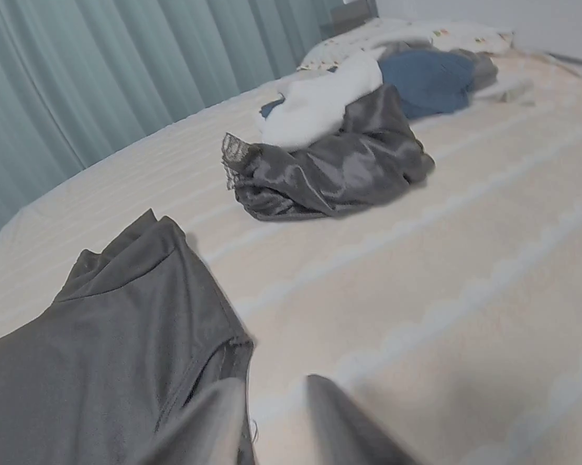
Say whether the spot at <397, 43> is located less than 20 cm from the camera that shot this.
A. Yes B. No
B
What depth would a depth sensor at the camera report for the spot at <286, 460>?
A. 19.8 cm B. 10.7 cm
B
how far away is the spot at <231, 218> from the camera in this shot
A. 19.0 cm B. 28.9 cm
B
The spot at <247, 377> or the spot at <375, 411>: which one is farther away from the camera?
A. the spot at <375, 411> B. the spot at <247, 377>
B
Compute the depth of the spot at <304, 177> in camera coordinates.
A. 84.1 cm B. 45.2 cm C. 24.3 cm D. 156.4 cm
C
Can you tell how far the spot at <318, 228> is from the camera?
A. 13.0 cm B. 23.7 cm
B
